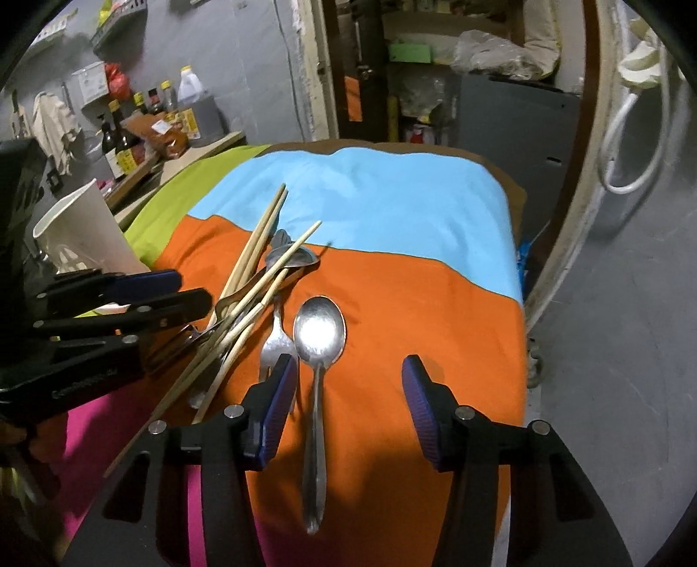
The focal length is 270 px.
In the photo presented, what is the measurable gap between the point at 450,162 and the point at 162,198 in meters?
0.409

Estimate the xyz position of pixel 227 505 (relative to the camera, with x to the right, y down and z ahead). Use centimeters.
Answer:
(-2.6, 4.7, 4.0)

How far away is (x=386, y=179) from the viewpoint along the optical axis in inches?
10.37

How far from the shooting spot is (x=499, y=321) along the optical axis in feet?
0.500

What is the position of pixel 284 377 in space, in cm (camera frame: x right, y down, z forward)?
(-2.4, 3.3, 9.9)

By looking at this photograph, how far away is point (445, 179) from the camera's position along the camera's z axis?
248 millimetres

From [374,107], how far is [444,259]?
1.315 meters

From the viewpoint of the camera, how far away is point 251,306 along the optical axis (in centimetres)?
17.4

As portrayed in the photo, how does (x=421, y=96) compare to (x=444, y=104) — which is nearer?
(x=444, y=104)

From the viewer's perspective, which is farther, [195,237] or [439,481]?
[195,237]

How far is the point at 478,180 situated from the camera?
0.810 feet

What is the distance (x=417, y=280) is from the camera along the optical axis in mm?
175

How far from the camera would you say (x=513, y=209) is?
0.310 metres

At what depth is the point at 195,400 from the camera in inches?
5.44

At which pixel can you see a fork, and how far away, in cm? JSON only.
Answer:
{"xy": [275, 345], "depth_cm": 16.6}

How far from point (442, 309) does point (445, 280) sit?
23 mm

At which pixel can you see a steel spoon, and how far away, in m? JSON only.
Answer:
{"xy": [320, 331], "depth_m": 0.164}

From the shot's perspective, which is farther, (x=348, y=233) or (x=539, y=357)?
(x=539, y=357)

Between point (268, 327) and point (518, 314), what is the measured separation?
0.172 metres
